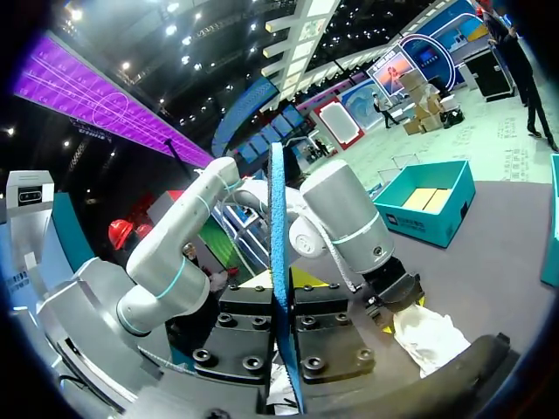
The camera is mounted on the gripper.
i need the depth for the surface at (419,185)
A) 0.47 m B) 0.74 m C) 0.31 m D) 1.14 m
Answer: B
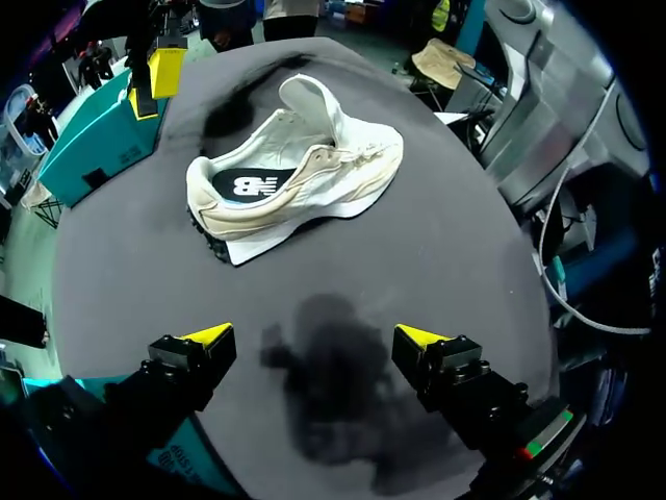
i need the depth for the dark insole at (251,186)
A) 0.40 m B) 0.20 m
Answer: B
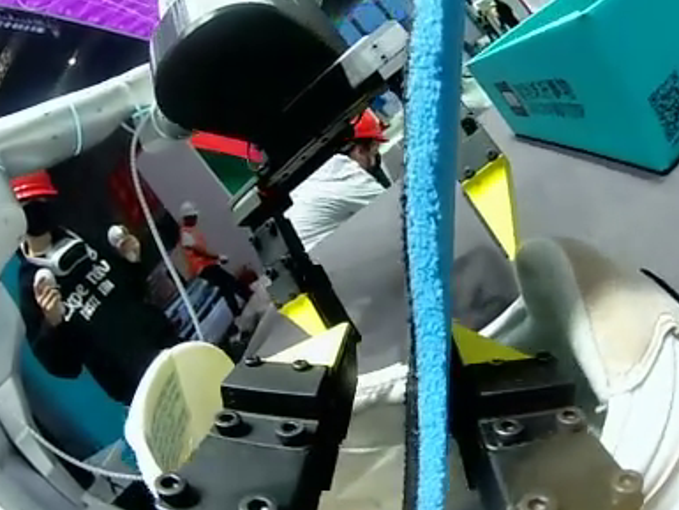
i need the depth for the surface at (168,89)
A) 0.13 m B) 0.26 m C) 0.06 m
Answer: A
